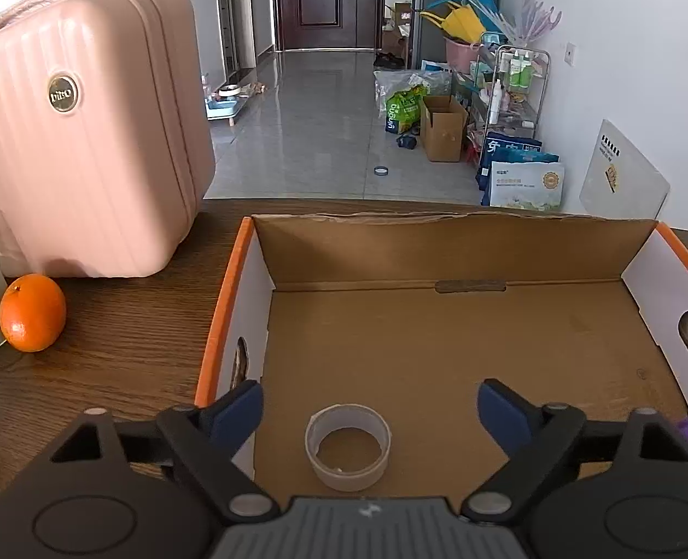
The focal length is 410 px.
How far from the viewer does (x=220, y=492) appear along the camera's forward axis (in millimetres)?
62

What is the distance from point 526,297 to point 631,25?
119.3cm

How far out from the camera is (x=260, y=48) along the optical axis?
3.640m

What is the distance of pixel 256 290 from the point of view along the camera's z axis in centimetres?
26.8

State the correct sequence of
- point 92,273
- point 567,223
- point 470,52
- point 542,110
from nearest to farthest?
point 567,223, point 92,273, point 542,110, point 470,52

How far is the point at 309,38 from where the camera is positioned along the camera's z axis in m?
3.922

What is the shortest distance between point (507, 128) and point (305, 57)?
2.876 m

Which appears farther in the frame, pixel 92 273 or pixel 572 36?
pixel 572 36

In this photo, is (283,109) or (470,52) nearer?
(470,52)

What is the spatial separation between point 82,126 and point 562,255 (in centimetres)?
36.3

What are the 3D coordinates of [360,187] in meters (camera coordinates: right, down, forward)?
(0.076, -0.438, 1.913)

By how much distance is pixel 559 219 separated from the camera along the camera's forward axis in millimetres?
269

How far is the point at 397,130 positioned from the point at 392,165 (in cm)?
33.9

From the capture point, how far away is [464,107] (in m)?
2.004

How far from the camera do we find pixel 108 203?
259 millimetres

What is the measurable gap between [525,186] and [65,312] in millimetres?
1506

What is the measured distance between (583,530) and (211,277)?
1.050 ft

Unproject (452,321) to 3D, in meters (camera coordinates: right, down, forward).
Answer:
(0.079, 0.030, 0.290)

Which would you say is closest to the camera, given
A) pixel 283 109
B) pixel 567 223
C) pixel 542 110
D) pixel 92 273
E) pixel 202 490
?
pixel 202 490

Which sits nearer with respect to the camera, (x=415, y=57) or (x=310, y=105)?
(x=415, y=57)

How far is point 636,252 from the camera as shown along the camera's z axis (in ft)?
0.949

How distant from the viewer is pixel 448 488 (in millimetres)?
203

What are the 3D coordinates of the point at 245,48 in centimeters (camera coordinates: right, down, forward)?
(-93.0, -211.1, 325.5)
